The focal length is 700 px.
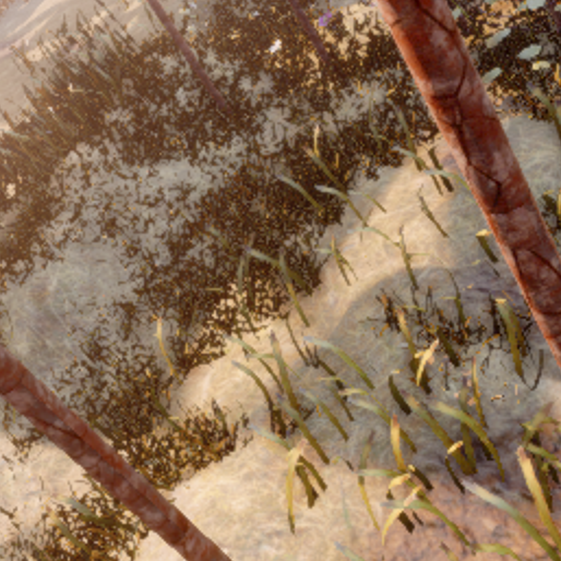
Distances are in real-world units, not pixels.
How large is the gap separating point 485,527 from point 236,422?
2563 mm

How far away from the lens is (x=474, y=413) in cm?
713

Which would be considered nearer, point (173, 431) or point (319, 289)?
point (173, 431)

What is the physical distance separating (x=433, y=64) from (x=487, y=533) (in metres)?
5.30

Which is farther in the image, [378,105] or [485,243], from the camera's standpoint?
[378,105]

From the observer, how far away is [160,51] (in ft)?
49.1

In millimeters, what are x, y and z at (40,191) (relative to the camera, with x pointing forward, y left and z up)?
(12786, 4620, 1719)

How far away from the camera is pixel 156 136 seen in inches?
517

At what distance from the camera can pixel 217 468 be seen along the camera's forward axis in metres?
7.66

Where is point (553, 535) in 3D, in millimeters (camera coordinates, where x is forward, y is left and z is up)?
(5735, -1884, -1761)

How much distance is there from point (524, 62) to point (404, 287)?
4315 mm

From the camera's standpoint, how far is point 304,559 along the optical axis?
6716 millimetres

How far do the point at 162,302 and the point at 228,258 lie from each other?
1.32 m

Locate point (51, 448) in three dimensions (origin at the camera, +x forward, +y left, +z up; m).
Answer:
(9.80, 3.23, -2.30)

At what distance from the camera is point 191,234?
1151 cm

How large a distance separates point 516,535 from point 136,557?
3.58 m

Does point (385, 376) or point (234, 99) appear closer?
point (385, 376)

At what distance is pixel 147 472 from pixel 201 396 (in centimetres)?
152

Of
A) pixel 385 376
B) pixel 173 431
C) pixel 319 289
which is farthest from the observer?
pixel 319 289

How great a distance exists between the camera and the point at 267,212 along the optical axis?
11313mm

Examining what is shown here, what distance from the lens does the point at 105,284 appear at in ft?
37.0

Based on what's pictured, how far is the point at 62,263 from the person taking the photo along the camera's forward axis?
11105 millimetres

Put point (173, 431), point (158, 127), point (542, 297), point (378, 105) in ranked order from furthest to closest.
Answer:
point (158, 127), point (378, 105), point (173, 431), point (542, 297)
